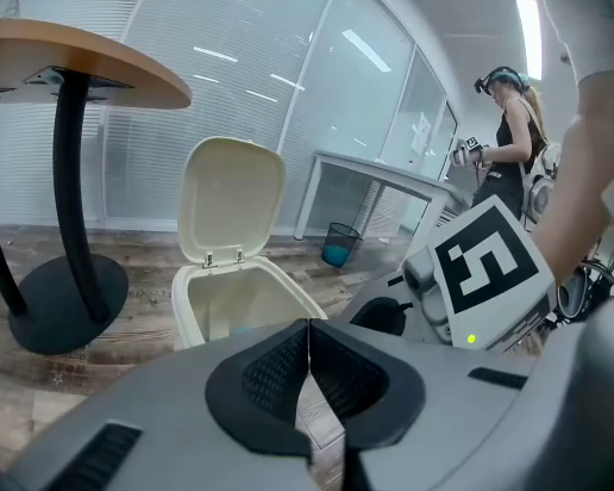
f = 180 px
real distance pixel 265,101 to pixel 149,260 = 1136 mm
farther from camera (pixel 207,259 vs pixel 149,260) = pixel 149,260
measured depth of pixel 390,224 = 2463 mm
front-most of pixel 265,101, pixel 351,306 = pixel 351,306
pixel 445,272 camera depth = 100 mm
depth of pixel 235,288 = 403 mm
